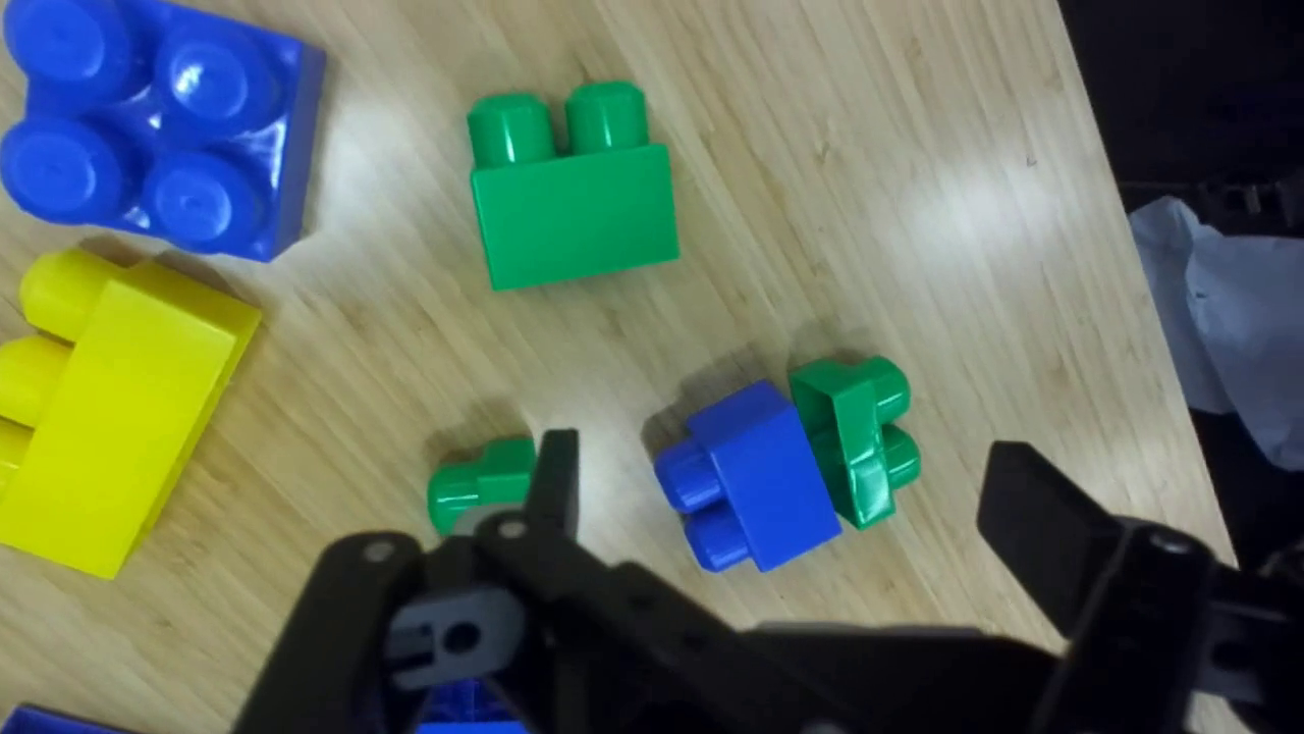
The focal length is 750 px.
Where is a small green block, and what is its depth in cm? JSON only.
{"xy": [477, 482], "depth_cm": 25.8}
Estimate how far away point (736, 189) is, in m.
0.275
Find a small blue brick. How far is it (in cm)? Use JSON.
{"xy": [740, 477], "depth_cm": 27.4}
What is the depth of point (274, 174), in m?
0.203
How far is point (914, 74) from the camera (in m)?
0.277
